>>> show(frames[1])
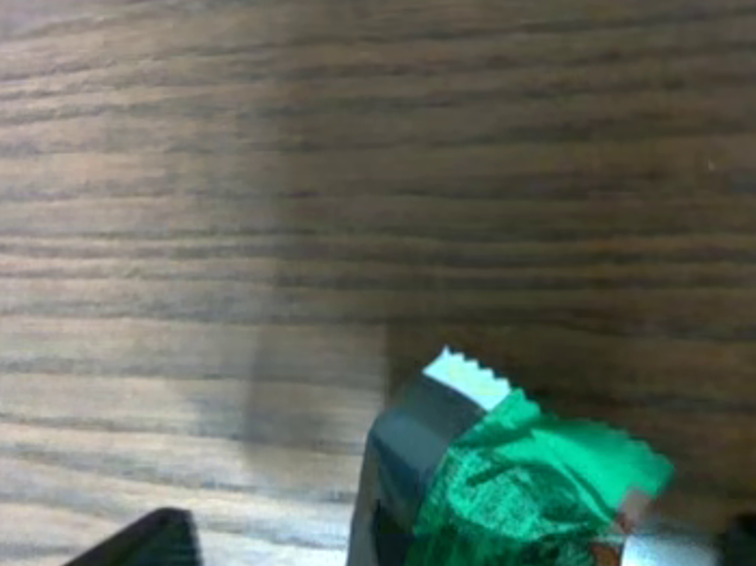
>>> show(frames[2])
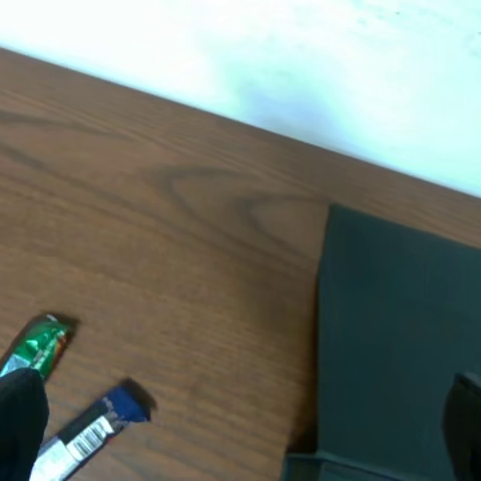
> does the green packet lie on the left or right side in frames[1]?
right
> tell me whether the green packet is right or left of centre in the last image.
left
